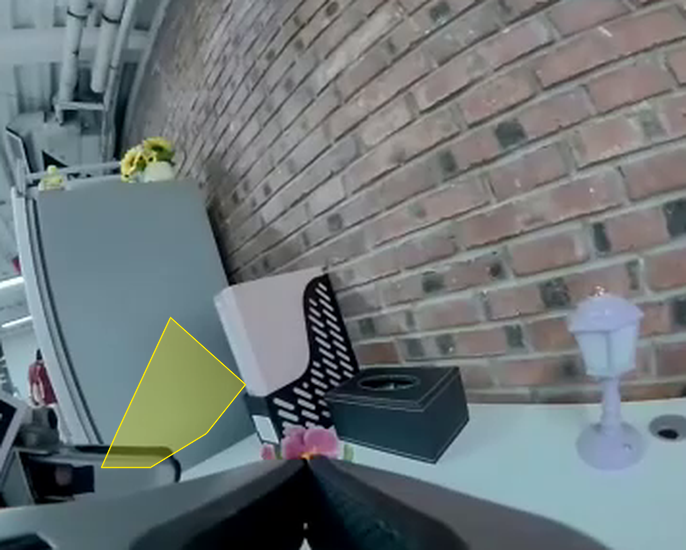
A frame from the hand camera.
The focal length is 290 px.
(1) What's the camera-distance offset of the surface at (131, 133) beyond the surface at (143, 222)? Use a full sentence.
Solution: With the surface at (143, 222) set to zero depth, the surface at (131, 133) sits at 89.8 centimetres.
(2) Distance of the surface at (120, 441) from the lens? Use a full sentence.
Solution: Measured from the camera, the surface at (120, 441) is 51.5 centimetres away.
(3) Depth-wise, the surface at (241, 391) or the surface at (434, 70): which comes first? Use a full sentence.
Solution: Between the surface at (241, 391) and the surface at (434, 70), the one that comes first in depth is the surface at (434, 70).
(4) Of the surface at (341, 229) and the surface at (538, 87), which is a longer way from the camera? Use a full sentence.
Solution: Comparing the surface at (341, 229) with the surface at (538, 87), the object at greater depth is the surface at (341, 229).
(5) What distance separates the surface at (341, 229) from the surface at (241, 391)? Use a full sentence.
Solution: Measured point to point, the surface at (341, 229) and the surface at (241, 391) are 56.3 centimetres apart.
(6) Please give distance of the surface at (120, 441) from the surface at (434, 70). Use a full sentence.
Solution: The surface at (120, 441) and the surface at (434, 70) are 101.3 centimetres apart.
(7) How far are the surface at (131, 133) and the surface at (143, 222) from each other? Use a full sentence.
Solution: The Euclidean distance from the surface at (131, 133) to the surface at (143, 222) measures 149.6 centimetres.
